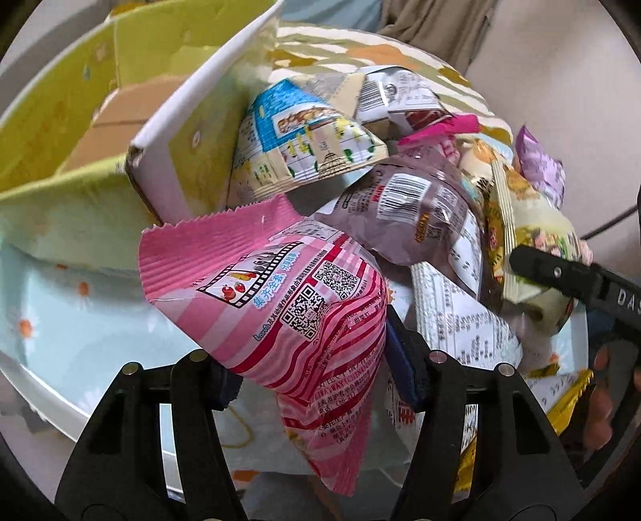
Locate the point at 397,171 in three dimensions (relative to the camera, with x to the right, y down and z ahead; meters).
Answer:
(0.042, -0.040, 0.123)

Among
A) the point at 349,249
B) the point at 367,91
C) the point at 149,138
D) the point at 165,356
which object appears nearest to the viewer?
the point at 149,138

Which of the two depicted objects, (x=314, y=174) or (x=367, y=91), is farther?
(x=367, y=91)

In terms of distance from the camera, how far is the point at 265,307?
0.065 metres

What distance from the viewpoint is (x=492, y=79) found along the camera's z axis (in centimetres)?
78.1

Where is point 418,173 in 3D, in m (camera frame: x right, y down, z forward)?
(0.053, -0.038, 0.120)

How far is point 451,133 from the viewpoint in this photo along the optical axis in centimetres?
14.9

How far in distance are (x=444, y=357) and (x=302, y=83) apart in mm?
169

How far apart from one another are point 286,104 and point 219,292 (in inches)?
4.10

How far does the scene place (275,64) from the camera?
1.900ft

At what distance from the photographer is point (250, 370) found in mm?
63

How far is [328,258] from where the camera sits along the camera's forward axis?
8.8cm

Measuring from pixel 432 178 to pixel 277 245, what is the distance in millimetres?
88

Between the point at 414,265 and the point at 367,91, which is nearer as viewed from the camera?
the point at 414,265

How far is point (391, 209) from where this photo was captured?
0.390 ft

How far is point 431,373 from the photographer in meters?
0.067

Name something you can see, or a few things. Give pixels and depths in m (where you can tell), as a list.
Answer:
- pink packet (289, 305): 0.069 m
- empty box (100, 132)

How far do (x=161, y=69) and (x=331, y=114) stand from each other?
1.002 feet
